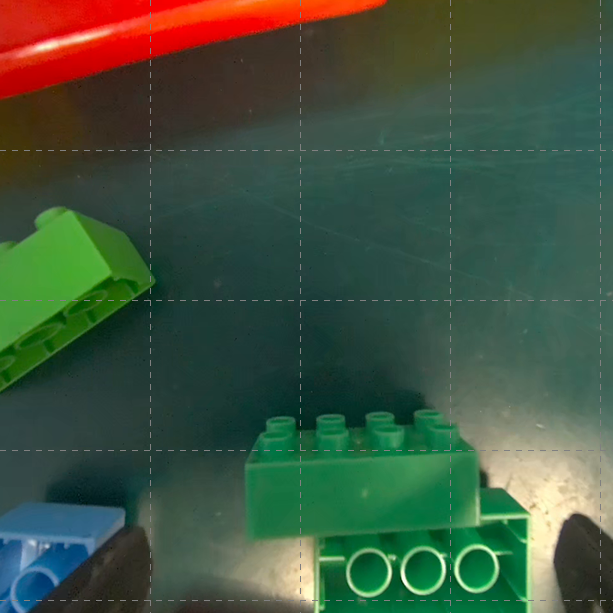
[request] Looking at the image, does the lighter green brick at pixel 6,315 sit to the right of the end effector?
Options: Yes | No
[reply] No
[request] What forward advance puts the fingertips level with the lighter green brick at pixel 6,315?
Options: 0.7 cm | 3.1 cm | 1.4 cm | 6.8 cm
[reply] 3.1 cm
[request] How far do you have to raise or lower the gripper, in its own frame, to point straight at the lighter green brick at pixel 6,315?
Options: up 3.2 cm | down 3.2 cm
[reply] up 3.2 cm
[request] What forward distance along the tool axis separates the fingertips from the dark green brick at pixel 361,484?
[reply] 1.7 cm
